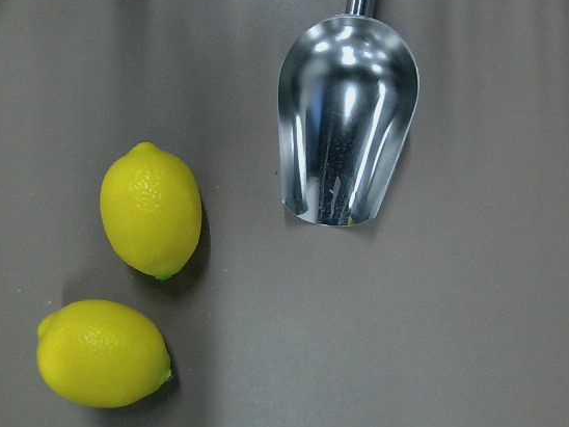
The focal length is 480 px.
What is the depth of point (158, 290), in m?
0.370
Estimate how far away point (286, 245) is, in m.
0.372
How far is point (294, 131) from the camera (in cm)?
34.5
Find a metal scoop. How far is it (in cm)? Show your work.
Pixel: (348, 84)
Edges: (278, 88), (417, 88)
Apparent size = 417 - 278 = 139 px
Real size ≈ 9.7 cm
Distance = focal length × real size / apparent size = 480 × 9.7 / 139 = 33.5 cm
